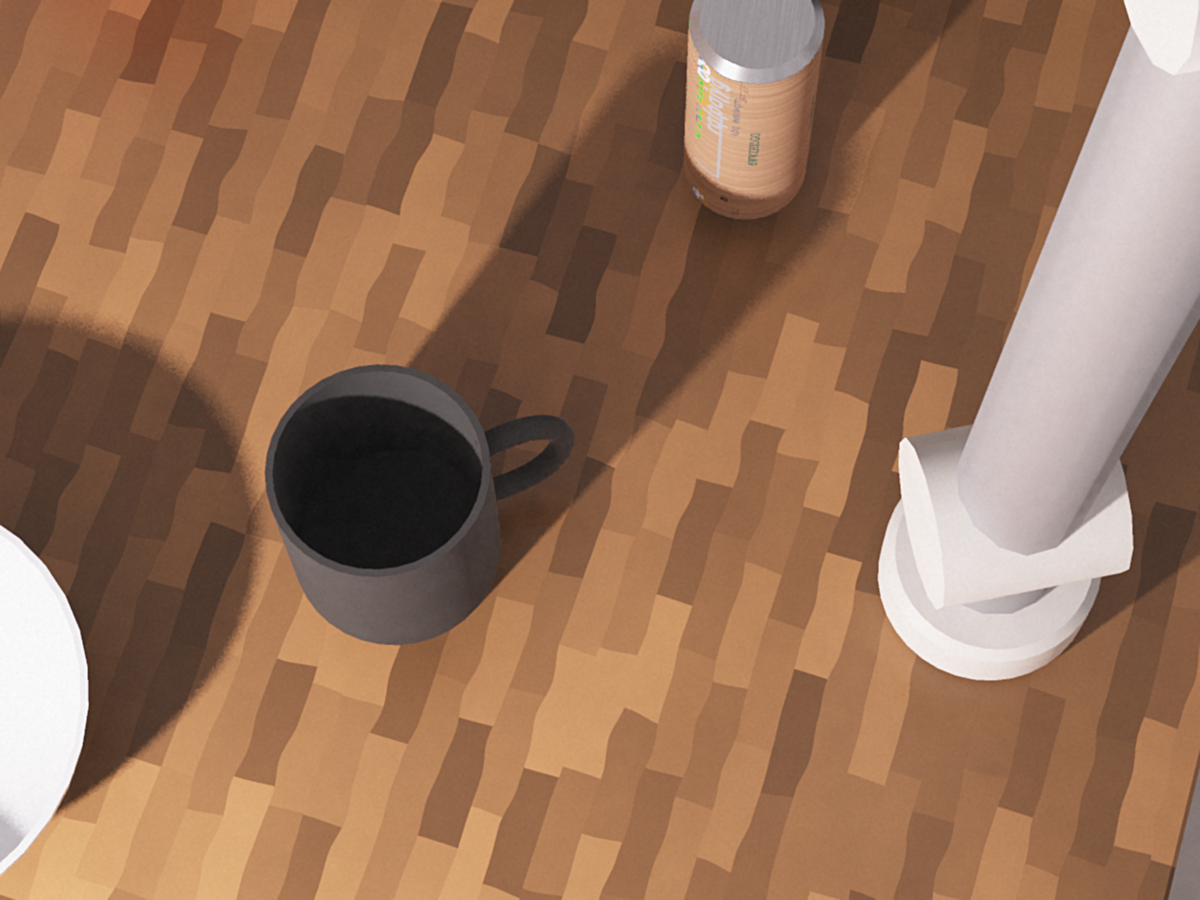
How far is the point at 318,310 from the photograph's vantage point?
1188mm

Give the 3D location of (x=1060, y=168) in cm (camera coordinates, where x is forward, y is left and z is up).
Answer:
(120.7, -20.0, 12.2)

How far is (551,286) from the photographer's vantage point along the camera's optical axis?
1191 millimetres

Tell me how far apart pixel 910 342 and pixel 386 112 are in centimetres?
25.1

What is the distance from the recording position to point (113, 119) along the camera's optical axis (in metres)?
1.221

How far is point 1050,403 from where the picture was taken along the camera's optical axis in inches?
34.47

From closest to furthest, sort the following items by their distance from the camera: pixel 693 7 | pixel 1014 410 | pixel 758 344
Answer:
pixel 1014 410
pixel 693 7
pixel 758 344

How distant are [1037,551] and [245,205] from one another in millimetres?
391

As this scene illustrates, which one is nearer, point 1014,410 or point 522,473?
point 1014,410

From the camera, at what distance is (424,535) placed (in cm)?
114.9

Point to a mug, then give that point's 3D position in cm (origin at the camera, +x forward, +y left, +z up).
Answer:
[396, 499], at (115.4, 8.5, -2.1)

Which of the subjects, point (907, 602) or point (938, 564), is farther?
point (907, 602)

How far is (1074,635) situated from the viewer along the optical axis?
1120 mm

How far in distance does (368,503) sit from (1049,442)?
1.146 ft

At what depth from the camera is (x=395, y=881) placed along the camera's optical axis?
1104mm

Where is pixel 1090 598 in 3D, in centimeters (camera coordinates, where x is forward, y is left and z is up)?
(110.6, -19.5, -5.9)

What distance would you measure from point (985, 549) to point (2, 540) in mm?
386

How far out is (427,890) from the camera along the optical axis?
43.41 inches
